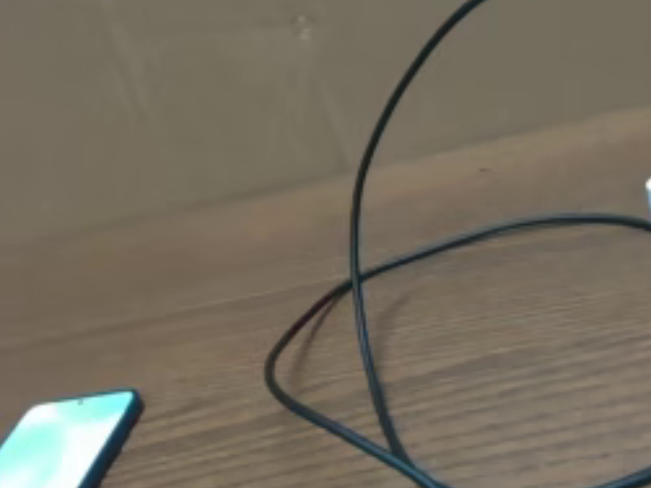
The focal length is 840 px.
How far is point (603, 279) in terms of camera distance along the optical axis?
1.411 ft

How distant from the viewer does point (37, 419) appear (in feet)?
1.62

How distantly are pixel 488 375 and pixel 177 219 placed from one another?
36.5cm

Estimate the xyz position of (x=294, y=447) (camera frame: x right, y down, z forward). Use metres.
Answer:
(-0.013, 0.094, 0.405)

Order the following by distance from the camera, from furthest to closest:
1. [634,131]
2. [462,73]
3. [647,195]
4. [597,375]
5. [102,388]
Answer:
1. [462,73]
2. [634,131]
3. [102,388]
4. [647,195]
5. [597,375]

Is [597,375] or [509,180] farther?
[509,180]

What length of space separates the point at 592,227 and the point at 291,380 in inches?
7.47

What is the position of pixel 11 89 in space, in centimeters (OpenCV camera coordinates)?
(-25.0, -12.5, 69.4)

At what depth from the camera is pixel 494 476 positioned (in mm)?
345

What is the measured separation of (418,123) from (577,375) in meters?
0.30

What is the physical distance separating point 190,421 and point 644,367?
0.23m

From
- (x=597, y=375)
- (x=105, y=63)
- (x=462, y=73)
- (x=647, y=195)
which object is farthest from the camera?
(x=105, y=63)

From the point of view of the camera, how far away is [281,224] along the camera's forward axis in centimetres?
62.3

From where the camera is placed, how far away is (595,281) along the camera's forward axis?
16.92 inches

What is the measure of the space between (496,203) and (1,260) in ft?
1.45

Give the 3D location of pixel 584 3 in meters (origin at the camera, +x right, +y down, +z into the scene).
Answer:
(0.180, -0.166, 0.556)

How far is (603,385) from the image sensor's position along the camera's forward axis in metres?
0.36

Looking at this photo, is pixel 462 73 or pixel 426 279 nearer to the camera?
pixel 426 279

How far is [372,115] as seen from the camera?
0.64 m

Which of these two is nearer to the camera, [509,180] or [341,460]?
[341,460]

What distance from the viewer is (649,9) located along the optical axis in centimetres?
54.8

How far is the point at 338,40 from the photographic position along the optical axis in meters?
0.61

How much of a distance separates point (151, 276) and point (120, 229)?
116 millimetres
